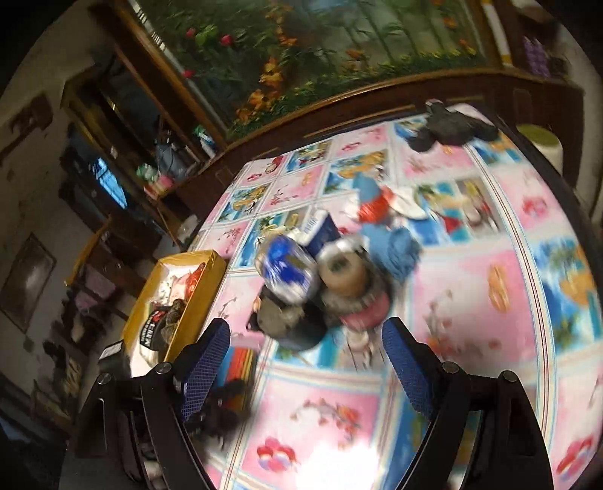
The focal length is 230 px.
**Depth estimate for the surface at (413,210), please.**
Estimated at 27.4 centimeters.

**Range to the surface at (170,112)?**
Approximately 123.7 centimeters.

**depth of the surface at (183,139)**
The camera is 141.1 centimeters from the surface at (183,139).

